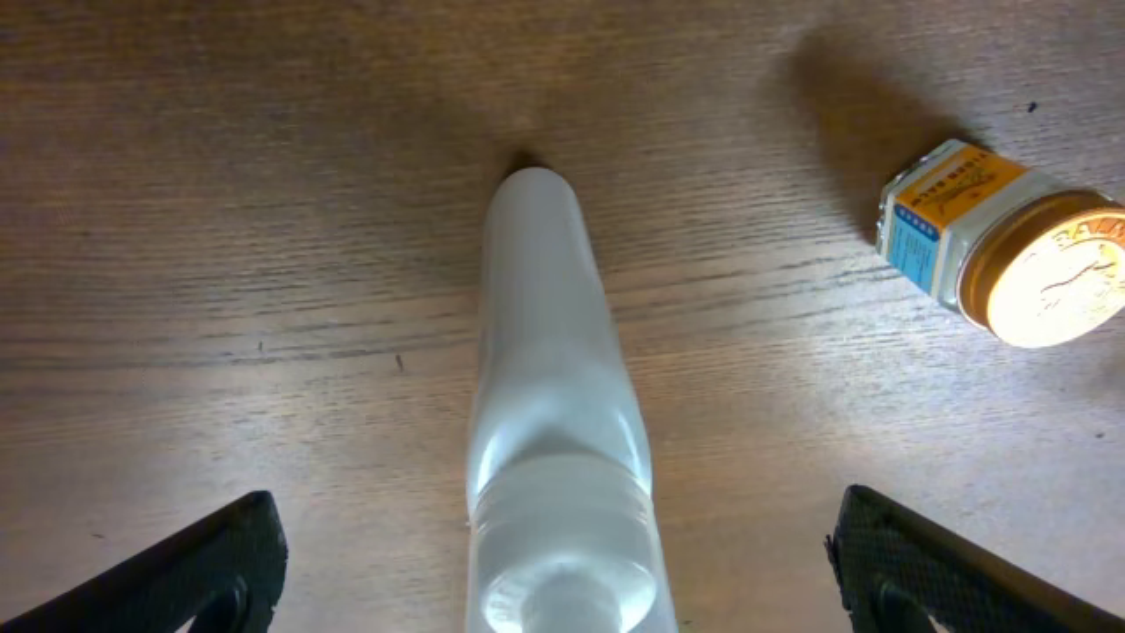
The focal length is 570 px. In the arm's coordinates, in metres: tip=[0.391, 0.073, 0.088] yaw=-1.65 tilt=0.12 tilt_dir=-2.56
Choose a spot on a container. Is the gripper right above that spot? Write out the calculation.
Container: pixel (1002, 238)
Where the gripper would land: (539, 260)
Error right in the image ≈ 0.110 m
Error up in the image ≈ 0.024 m
Image right, in the arm's axes = (cos(yaw), sin(yaw)) = (cos(-1.65), sin(-1.65)) = (-0.079, -0.997)
Image up, in the arm's axes = (-sin(yaw), cos(yaw)) = (0.997, -0.079)
Move = error right × image right + error up × image up = 0.110 × (-0.079, -0.997) + 0.024 × (0.997, -0.079) = (0.015, -0.112) m
Target = tip + move = (0.391, 0.073) + (0.015, -0.112) = (0.406, -0.039) m
Distance to move = √(0.015² + (-0.112)²) = 0.113 m
Lined up (within 0.02 m)? 0.113 ≥ 0.02, so no
